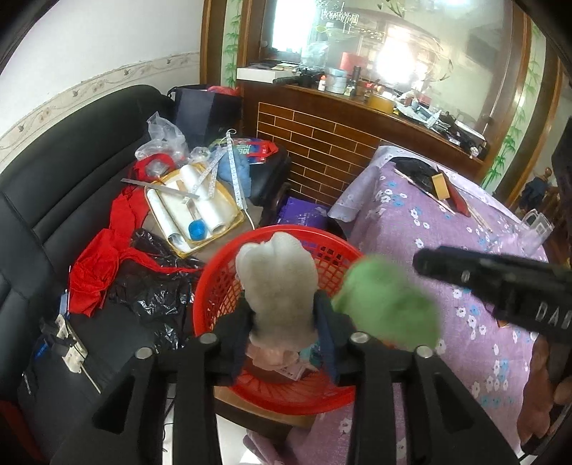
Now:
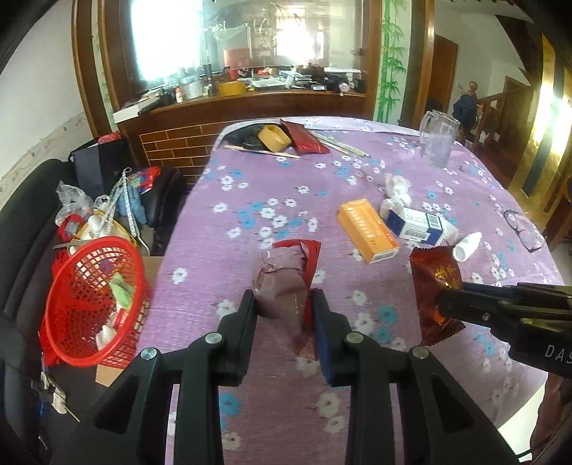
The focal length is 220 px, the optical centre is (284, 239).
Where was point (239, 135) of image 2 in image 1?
[409, 165]
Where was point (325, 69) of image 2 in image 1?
[458, 123]
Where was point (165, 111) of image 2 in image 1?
[304, 92]
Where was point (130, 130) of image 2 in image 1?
[249, 93]
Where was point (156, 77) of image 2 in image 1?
[290, 52]
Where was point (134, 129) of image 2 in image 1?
[254, 93]
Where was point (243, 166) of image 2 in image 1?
[420, 204]
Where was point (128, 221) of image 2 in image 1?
[233, 188]
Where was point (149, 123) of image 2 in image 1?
[277, 95]
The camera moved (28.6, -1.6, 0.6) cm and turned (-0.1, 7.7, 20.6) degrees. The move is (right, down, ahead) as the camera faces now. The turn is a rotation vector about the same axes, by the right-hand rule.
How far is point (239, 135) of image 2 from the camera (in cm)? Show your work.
Same point in image 1: (409, 165)
Lens distortion: too large to triangulate
Depth ≈ 50.7 cm
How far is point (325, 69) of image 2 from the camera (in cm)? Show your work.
Same point in image 1: (458, 123)
Lens distortion: too large to triangulate
Depth ≈ 73.8 cm
